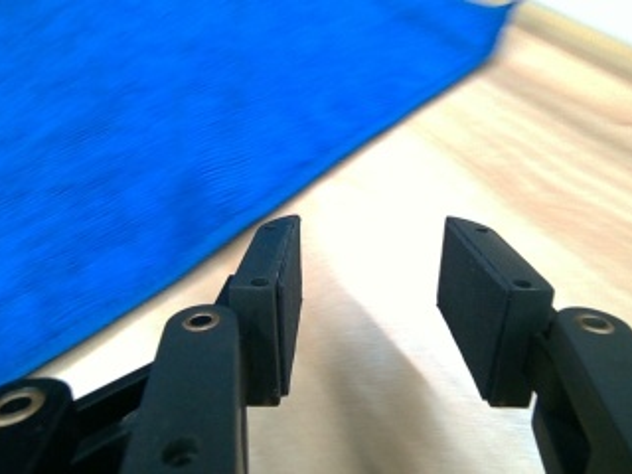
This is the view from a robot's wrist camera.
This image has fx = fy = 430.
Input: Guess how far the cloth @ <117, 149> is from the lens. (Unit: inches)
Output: 7.7 in or so.
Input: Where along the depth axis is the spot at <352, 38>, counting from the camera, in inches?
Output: Approximately 8.8 in.
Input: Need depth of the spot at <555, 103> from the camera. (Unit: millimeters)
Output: 187 mm or so.
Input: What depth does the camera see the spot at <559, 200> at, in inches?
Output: Somewhere near 6.1 in.
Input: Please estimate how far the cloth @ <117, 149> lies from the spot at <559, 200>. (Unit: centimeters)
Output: Roughly 18.5 cm in a straight line.
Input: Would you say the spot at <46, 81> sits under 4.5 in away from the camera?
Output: no
